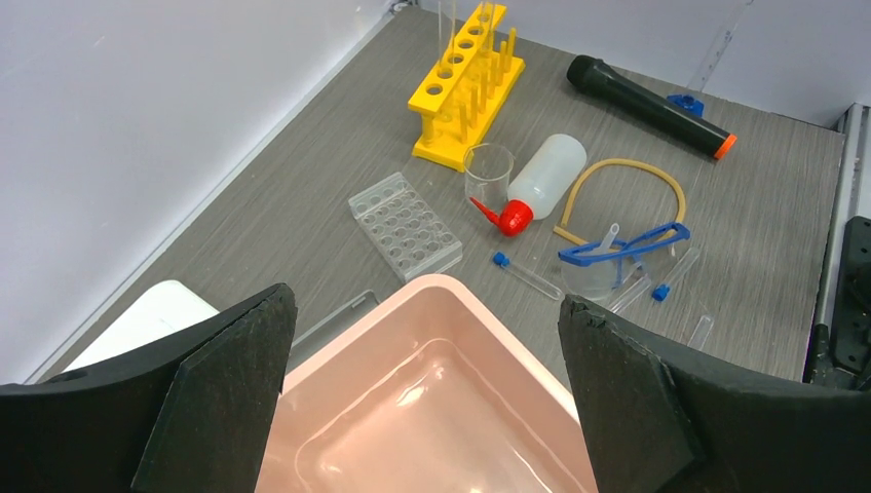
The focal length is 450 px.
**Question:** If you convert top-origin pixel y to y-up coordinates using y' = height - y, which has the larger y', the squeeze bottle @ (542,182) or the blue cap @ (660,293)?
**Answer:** the squeeze bottle

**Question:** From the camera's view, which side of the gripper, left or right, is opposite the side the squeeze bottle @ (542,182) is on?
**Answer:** left

